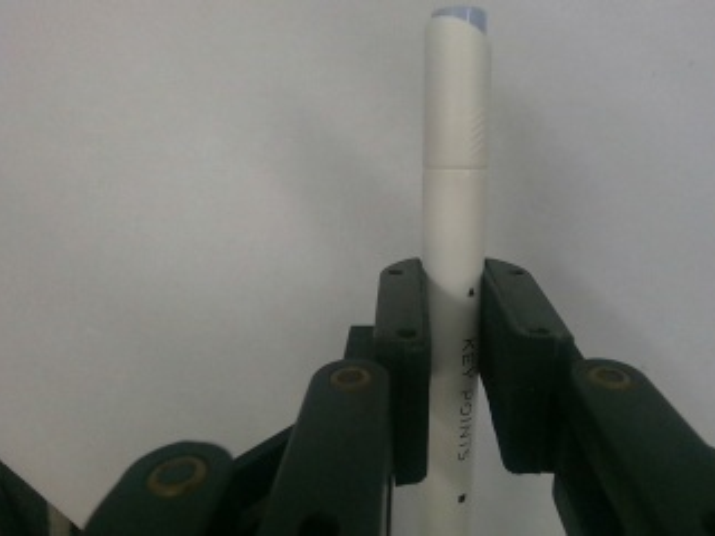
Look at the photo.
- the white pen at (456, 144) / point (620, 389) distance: 0.04 m.
